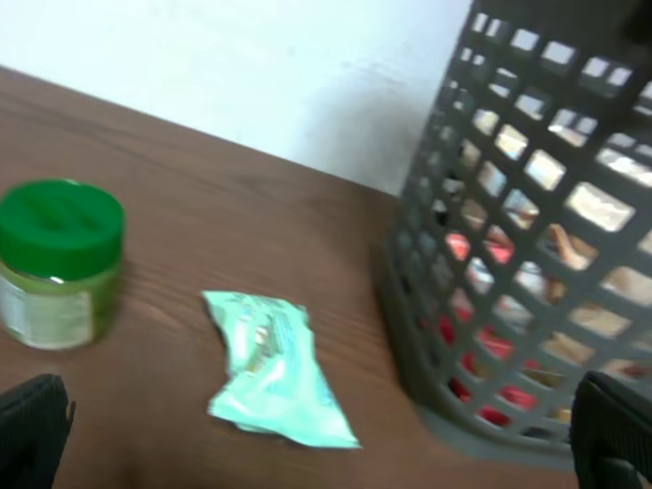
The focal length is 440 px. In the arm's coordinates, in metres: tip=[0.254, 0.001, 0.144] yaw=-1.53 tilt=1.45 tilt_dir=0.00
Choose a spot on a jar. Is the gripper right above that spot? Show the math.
Jar: at (57, 265)
Where the gripper would land: below the picture
Gap right in the picture ~ -0.092 m
Gap up in the picture ~ 0.120 m
Picture right, in the arm's axes = (cos(yaw), sin(yaw)) = (cos(-1.53), sin(-1.53)) = (0.041, -0.999)
Picture up, in the arm's axes = (-sin(yaw), cos(yaw)) = (0.999, 0.041)
Move = gap right * picture right + gap up * picture up = -0.092 * (0.041, -0.999) + 0.120 * (0.999, 0.041) = (0.116, 0.097) m
New position = tip + move = (0.254, 0.001) + (0.116, 0.097) = (0.370, 0.098) m
Distance to move = sqrt(0.116**2 + 0.097**2) = 0.151 m
Lined up (within 0.02 m)? 0.151 >= 0.02, so no
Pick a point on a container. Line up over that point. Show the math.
Container: at (549, 231)
Where the gripper would land: below the picture
Gap right in the picture ~ 0.130 m
Gap up in the picture ~ 0.115 m
Picture right, in the arm's axes = (cos(yaw), sin(yaw)) = (cos(-1.53), sin(-1.53)) = (0.041, -0.999)
Picture up, in the arm's axes = (-sin(yaw), cos(yaw)) = (0.999, 0.041)
Move = gap right * picture right + gap up * picture up = 0.130 * (0.041, -0.999) + 0.115 * (0.999, 0.041) = (0.120, -0.125) m
New position = tip + move = (0.254, 0.001) + (0.120, -0.125) = (0.374, -0.124) m
Distance to move = sqrt(0.120**2 + (-0.125)**2) = 0.173 m
Lined up already (within 0.02 m)? 0.173 >= 0.02, so no
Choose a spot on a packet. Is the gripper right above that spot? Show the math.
Packet: at (277, 374)
Where the gripper would land: below the picture
Gap right in the picture ~ 0.033 m
Gap up in the picture ~ 0.104 m
Picture right, in the arm's axes = (cos(yaw), sin(yaw)) = (cos(-1.53), sin(-1.53)) = (0.041, -0.999)
Picture up, in the arm's axes = (-sin(yaw), cos(yaw)) = (0.999, 0.041)
Move = gap right * picture right + gap up * picture up = 0.033 * (0.041, -0.999) + 0.104 * (0.999, 0.041) = (0.105, -0.029) m
New position = tip + move = (0.254, 0.001) + (0.105, -0.029) = (0.359, -0.028) m
Distance to move = sqrt(0.105**2 + (-0.029)**2) = 0.109 m
Lined up (within 0.02 m)? 0.109 >= 0.02, so no
